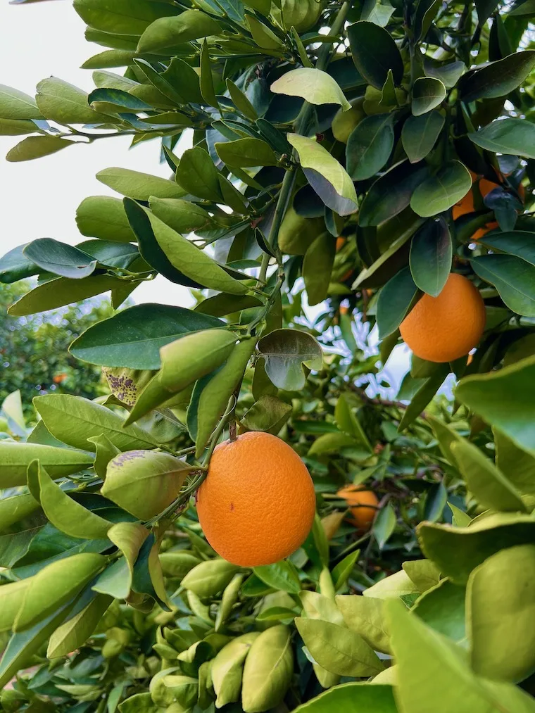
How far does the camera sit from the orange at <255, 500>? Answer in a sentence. The distance from the camera to the orange at <255, 500> is 0.517 m.
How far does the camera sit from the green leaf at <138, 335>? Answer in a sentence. The distance from the camera to the green leaf at <138, 335> is 0.494 m.
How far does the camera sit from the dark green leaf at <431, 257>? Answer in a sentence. The distance from the camera to the dark green leaf at <431, 257> is 0.606 m.
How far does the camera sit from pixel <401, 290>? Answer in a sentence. The distance from the camera to pixel <401, 290> is 0.626 m.
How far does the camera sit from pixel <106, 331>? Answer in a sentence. The distance from the camera to pixel <106, 331> is 0.489 m.
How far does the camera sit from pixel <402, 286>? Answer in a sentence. The distance from the camera to pixel <402, 286> is 0.629 m.
